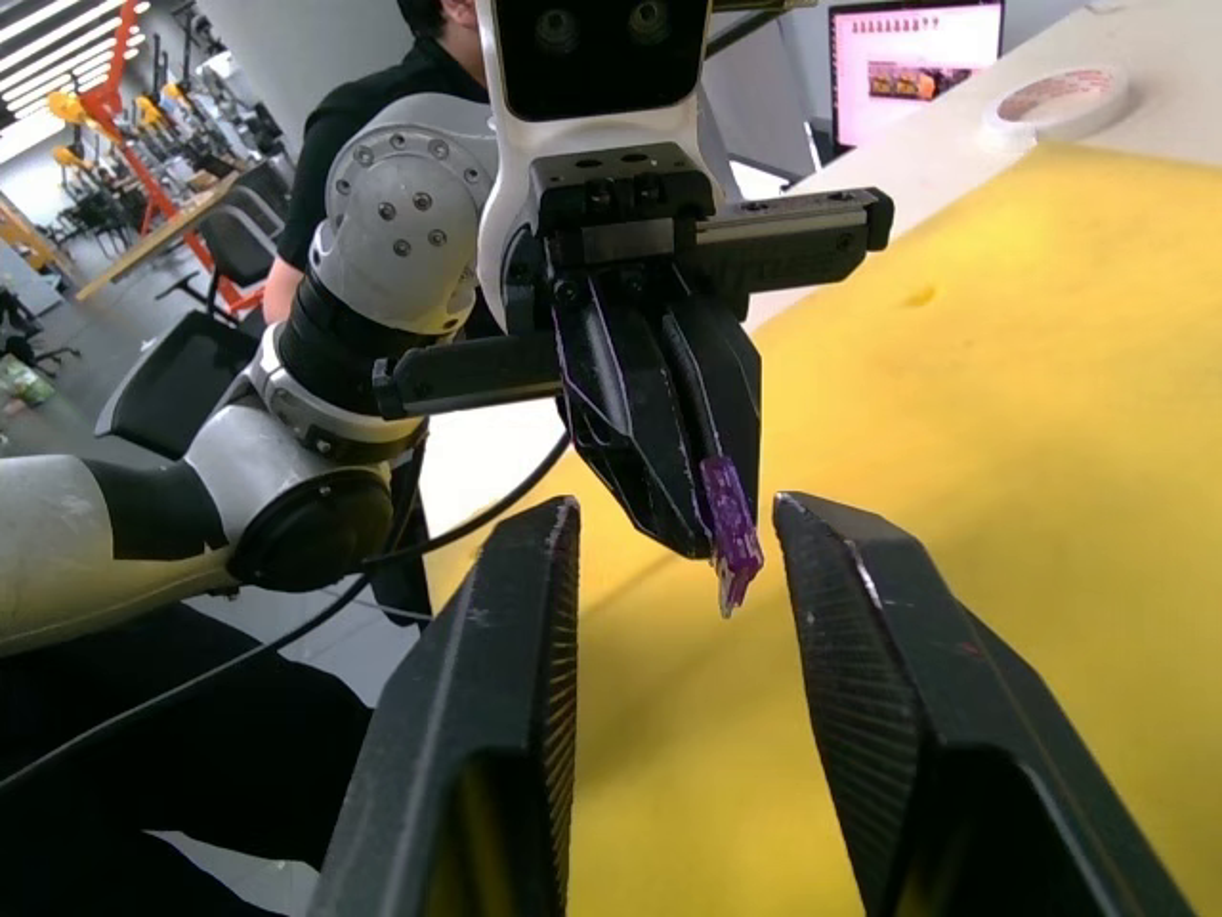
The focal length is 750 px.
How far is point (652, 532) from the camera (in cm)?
10.8
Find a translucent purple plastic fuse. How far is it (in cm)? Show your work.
Location: (736, 539)
Opposite edges: (721, 458), (744, 595)
Size in pixels = √((744 - 721)² + (595 - 458)²) = 139 px
Actual size ≈ 1.9 cm
Depth = focal length · actual size / size in pixels = 750 · 1.9 / 139 = 10.3 cm
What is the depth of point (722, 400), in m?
0.117
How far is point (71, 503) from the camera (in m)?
0.252
